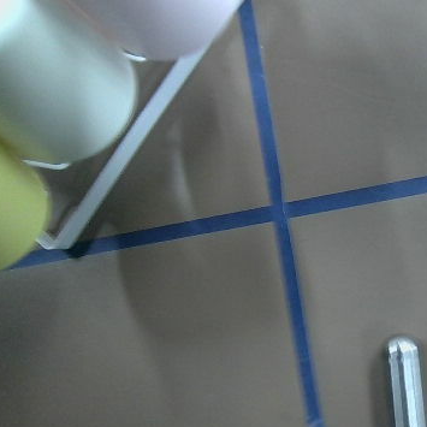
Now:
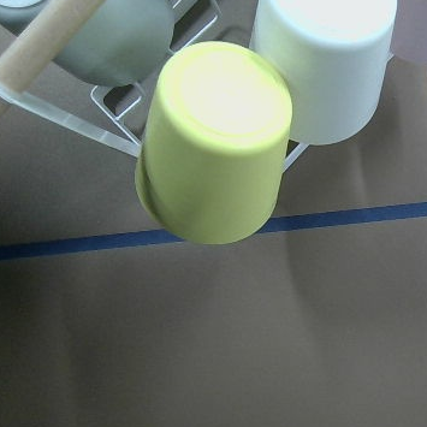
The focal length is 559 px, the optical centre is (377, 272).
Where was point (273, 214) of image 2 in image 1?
[99, 232]
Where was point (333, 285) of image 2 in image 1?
[167, 305]
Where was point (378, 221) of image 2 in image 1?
[205, 234]
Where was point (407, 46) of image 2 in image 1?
[125, 47]
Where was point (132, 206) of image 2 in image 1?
out of view
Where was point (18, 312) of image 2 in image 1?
out of view
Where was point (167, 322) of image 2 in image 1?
[20, 350]
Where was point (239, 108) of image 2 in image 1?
out of view
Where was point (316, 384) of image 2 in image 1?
[159, 409]
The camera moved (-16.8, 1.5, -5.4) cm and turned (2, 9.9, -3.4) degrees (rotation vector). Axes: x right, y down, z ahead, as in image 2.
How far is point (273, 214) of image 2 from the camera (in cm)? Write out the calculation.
Same point in image 1: (99, 232)
Lens distortion: small
With the camera's turn undone = (99, 232) rotated by (-2, -9.9, 3.4) degrees = (-31, 227)
Parallax in x = -31 - 273 = -304 px
Pixels from centre = -31 - 377 = -408 px
Depth = (focal length * move right - pixels from centre * move ahead) / parallax = (559 * (-16.8) - (-408) * (-5.4)) / (-304) = (-9391.2 - 2203.2) / (-304) = -11594.4 / (-304) = 38.1 cm
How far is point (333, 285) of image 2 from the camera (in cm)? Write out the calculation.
Same point in image 1: (167, 305)
Lens distortion: small
With the camera's turn undone = (167, 305) rotated by (-2, -9.9, 3.4) degrees = (45, 312)
Parallax in x = 45 - 333 = -288 px
Pixels from centre = 45 - 377 = -332 px
Depth = (focal length * move right - pixels from centre * move ahead) / parallax = (559 * (-16.8) - (-332) * (-5.4)) / (-288) = (-9391.2 - 1792.8) / (-288) = -11184 / (-288) = 38.8 cm
